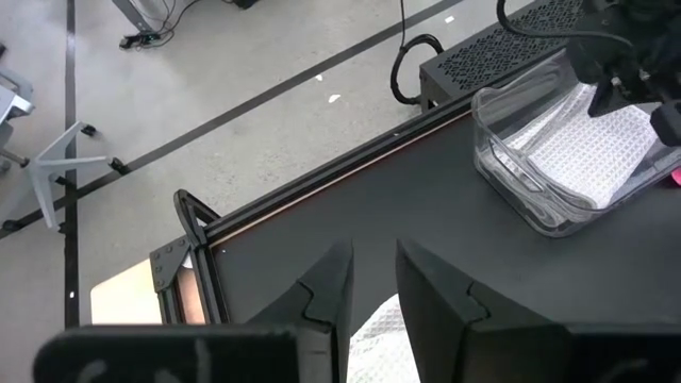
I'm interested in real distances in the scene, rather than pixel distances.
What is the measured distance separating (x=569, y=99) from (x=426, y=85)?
21.56 inches

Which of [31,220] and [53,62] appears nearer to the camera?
[31,220]

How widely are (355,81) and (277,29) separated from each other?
2.250 feet

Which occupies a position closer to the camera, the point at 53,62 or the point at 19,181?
the point at 19,181

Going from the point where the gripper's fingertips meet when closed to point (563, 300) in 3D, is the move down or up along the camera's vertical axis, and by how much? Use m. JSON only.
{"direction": "down", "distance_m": 0.092}

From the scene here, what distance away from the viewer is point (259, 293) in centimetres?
43.8

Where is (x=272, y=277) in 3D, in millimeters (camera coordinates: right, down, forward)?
(-90, 106, 443)

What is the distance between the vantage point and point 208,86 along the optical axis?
190.1 centimetres

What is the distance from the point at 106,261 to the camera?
1.528 metres

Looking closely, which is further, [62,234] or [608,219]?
[62,234]

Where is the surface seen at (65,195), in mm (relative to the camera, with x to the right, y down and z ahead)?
(-1451, 2, 1779)

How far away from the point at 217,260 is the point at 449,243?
12.10 inches

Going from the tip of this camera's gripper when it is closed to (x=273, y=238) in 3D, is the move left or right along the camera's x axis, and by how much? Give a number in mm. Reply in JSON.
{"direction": "left", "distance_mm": 104}

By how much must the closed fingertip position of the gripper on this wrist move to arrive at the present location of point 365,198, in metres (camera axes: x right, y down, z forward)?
(0.020, -0.014, 0.355)

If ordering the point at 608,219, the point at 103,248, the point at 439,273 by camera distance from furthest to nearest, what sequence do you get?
1. the point at 103,248
2. the point at 608,219
3. the point at 439,273

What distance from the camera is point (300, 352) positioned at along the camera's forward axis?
36 millimetres

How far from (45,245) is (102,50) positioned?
1430 mm

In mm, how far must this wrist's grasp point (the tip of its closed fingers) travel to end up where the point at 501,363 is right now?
63

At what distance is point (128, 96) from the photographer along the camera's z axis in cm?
204.0

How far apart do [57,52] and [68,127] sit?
0.868m

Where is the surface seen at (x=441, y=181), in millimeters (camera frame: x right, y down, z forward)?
(128, -17, 450)

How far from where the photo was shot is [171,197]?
1.606 meters

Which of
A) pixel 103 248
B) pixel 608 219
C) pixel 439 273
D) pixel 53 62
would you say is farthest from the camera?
pixel 53 62

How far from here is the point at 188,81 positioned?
1966 millimetres

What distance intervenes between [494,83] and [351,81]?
1.251 m

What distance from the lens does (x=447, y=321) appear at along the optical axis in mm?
66

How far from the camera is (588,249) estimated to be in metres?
0.375
